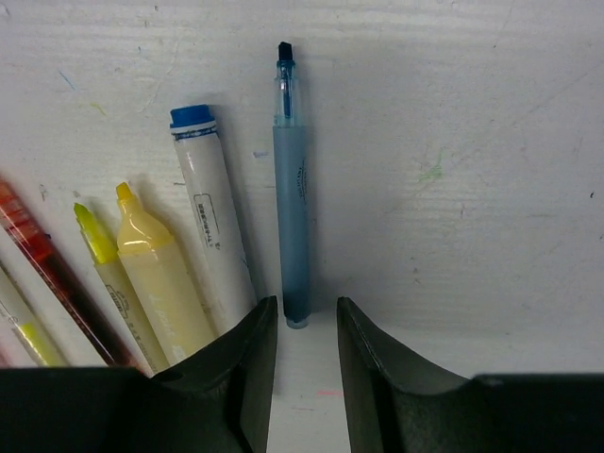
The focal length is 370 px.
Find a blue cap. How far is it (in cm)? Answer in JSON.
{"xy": [192, 115], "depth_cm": 11.9}
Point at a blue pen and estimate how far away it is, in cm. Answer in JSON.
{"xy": [288, 131], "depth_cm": 12.2}
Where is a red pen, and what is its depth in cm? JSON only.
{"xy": [24, 230], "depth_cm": 15.3}
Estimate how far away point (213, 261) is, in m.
0.141
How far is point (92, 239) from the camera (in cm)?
14.9
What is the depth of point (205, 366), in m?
0.076
